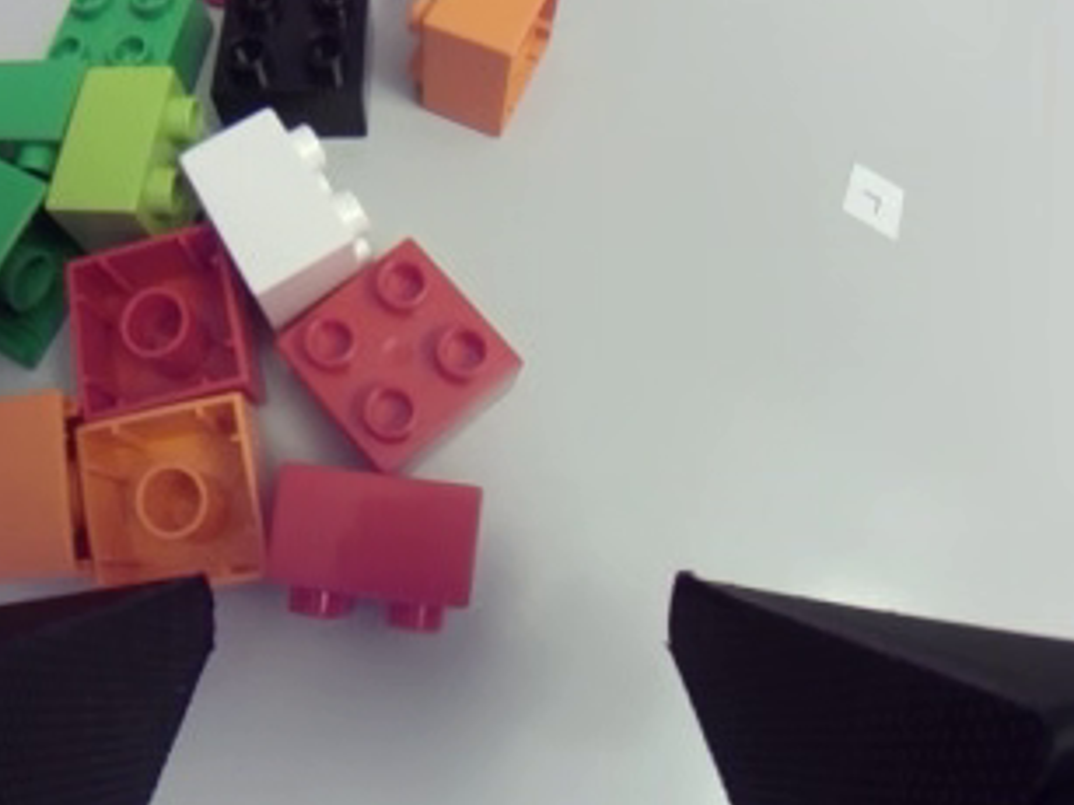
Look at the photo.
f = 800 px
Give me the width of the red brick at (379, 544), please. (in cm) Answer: About 2.1 cm.
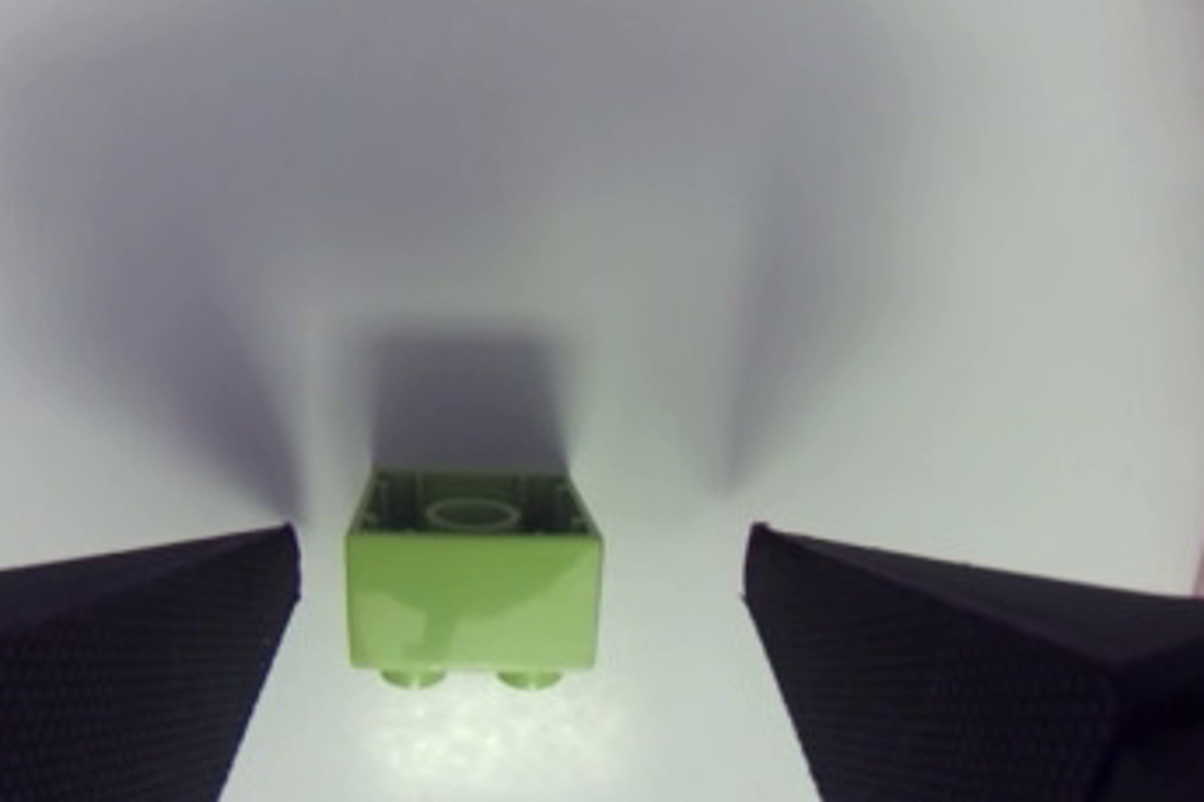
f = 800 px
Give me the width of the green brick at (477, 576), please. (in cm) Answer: About 3.1 cm.
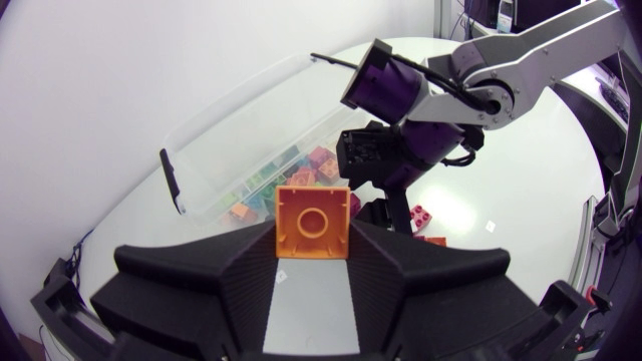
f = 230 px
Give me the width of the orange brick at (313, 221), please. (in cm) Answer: About 3.2 cm.
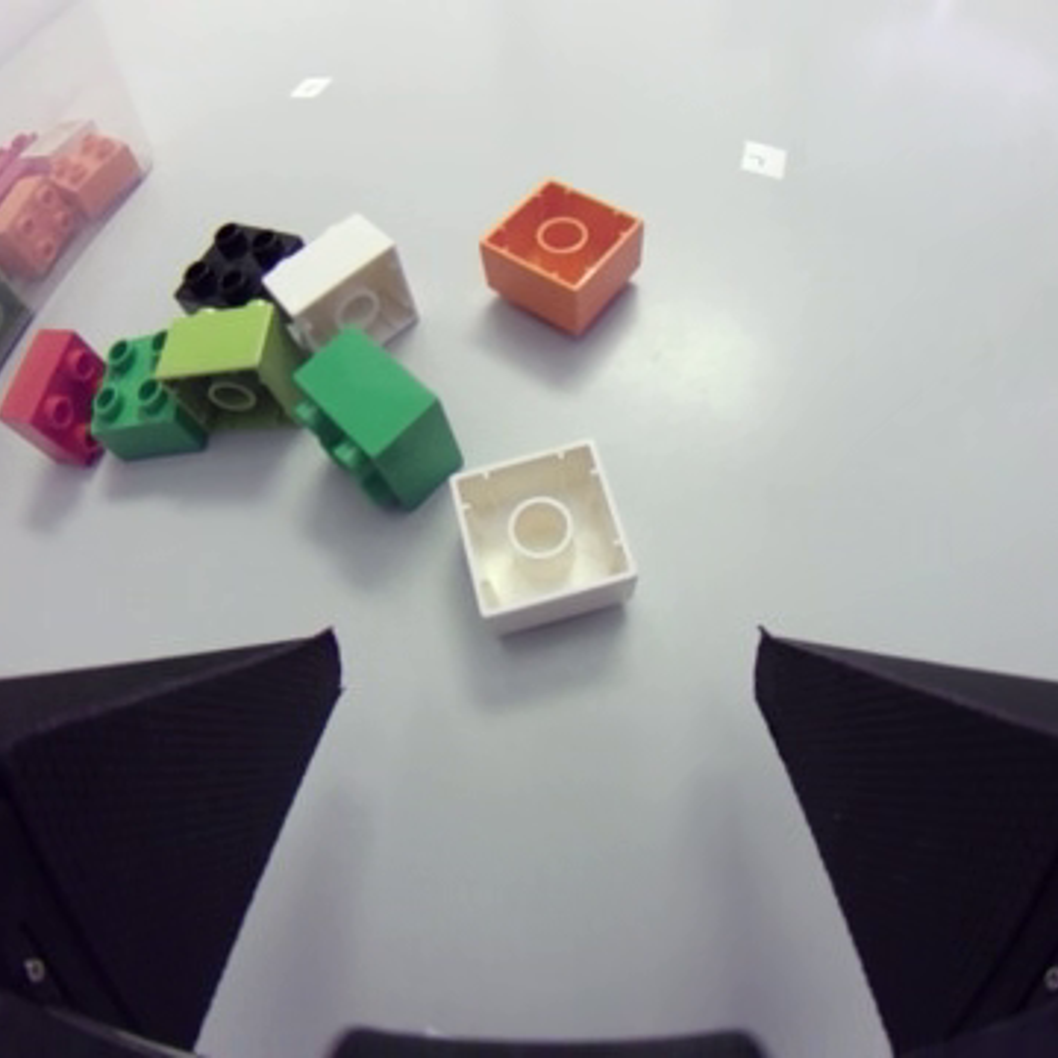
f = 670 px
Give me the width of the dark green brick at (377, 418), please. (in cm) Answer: About 2.6 cm.
